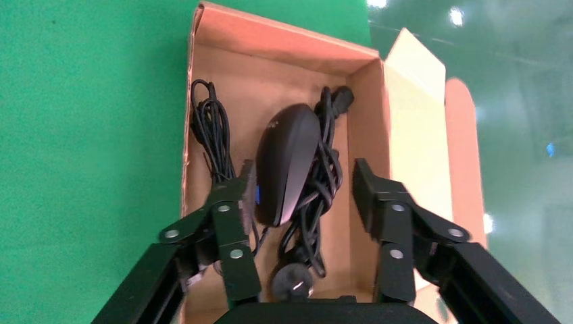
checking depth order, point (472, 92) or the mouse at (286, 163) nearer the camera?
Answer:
mouse at (286, 163)
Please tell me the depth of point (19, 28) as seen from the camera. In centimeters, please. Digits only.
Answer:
19.7
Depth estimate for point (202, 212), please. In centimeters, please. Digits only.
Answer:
11.6
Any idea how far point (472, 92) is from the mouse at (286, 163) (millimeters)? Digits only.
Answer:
363
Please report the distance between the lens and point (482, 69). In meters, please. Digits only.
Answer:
0.455
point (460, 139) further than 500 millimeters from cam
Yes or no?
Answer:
no
